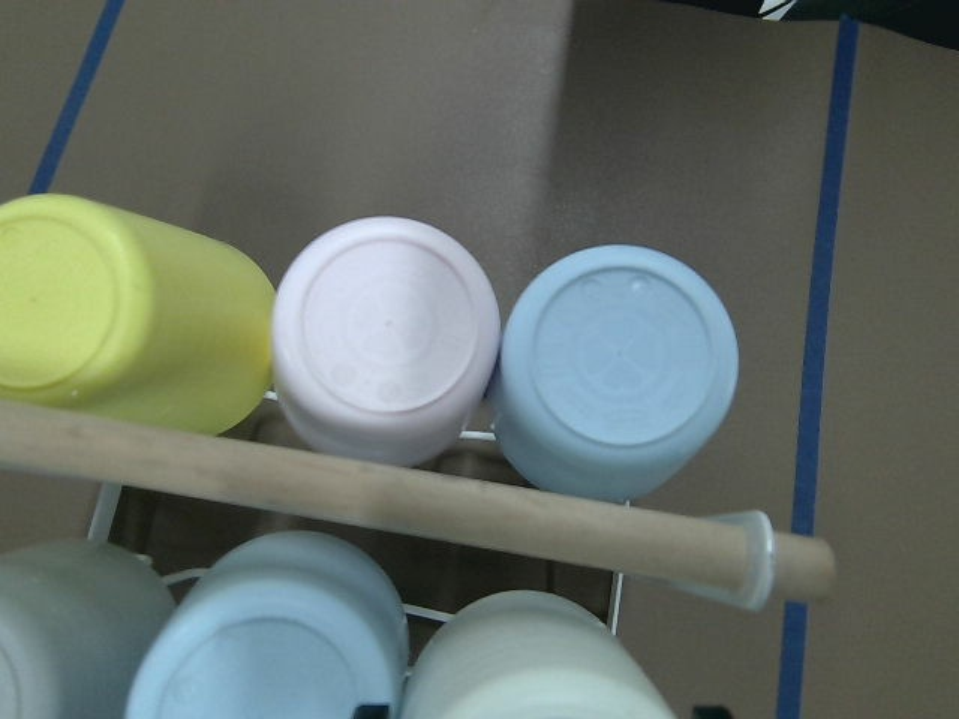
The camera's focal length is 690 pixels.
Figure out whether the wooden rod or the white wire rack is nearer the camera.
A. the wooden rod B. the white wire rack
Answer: A
